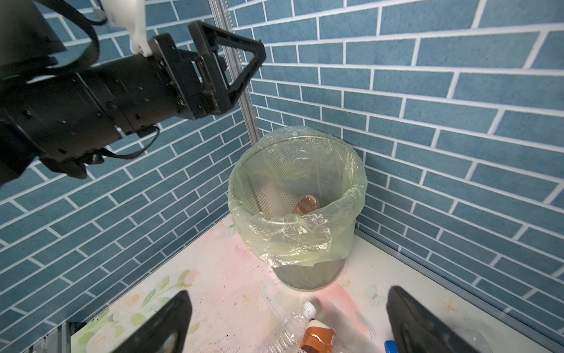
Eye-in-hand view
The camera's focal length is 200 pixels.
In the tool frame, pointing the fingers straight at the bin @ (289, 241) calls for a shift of 0.3 in right and 4.4 in down.
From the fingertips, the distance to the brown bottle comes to 17.4 in.
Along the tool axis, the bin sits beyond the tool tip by 6.4 in.
